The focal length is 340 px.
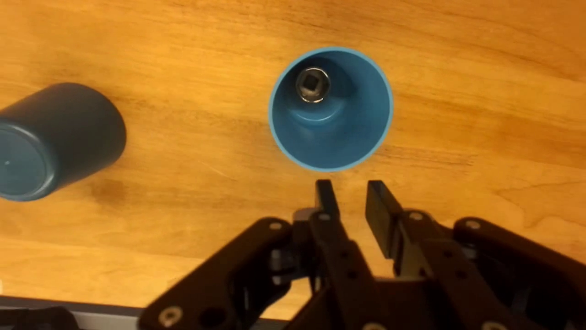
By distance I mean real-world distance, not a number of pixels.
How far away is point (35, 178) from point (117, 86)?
96 millimetres

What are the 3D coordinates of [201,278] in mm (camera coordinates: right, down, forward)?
(-26, 31, 93)

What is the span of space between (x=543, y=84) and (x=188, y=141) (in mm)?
314

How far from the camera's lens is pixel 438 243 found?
0.339 ft

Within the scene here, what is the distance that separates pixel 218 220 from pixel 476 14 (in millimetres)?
288

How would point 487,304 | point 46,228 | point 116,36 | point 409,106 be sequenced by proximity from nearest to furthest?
1. point 487,304
2. point 116,36
3. point 409,106
4. point 46,228

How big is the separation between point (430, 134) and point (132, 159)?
0.271 m

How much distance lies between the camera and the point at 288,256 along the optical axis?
117 millimetres

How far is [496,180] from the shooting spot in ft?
1.070

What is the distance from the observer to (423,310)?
0.084 m

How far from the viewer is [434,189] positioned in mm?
327

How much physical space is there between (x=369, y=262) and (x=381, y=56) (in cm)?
20.8

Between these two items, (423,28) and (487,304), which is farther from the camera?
(423,28)

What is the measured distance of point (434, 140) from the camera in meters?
0.308

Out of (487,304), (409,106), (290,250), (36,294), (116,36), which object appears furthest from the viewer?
(36,294)

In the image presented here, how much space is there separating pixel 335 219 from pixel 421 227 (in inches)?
1.21

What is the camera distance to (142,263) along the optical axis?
0.345 m

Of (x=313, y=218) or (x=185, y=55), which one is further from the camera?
(x=185, y=55)

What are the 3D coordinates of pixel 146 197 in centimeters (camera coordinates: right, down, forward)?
(-14.0, 2.9, 31.8)

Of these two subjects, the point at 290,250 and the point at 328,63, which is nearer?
the point at 290,250

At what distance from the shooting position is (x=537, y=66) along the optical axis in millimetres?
287

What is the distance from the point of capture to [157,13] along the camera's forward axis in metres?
0.259

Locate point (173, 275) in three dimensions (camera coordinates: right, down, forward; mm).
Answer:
(-126, 114, 352)
